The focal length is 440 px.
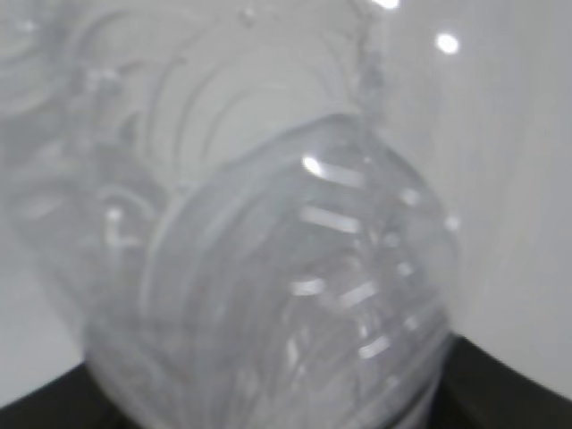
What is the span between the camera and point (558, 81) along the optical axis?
33.1 cm

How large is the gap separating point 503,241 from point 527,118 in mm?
93

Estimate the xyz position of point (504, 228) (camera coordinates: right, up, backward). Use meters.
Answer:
(0.154, -0.021, -0.315)

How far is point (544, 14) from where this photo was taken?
13.56 inches

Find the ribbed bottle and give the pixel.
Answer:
(268, 268)

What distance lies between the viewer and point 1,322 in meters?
0.256

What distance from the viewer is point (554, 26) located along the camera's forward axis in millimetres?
342

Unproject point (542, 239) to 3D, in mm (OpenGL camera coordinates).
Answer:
(181, -29, -314)

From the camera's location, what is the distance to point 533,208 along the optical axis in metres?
0.315

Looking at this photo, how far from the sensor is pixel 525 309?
30.6 centimetres

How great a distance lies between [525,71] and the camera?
1.092 ft

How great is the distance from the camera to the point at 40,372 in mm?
284

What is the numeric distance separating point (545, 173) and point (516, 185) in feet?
0.074
